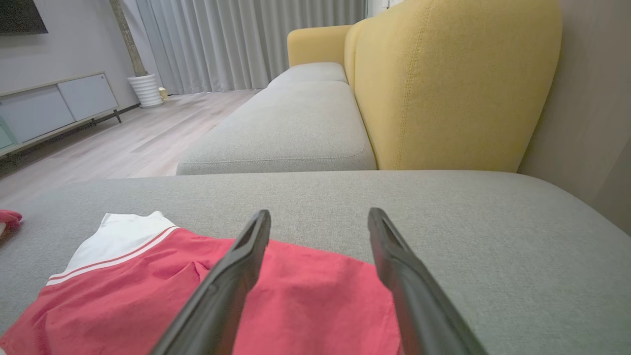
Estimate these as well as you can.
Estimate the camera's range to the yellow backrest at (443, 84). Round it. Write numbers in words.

forty-six centimetres

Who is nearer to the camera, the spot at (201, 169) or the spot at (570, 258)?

the spot at (570, 258)

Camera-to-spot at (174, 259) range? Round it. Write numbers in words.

twenty-seven centimetres

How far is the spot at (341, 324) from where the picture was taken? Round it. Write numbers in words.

twenty centimetres

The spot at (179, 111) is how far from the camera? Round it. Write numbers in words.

two hundred seventy-two centimetres

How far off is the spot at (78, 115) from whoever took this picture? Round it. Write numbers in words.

two hundred three centimetres

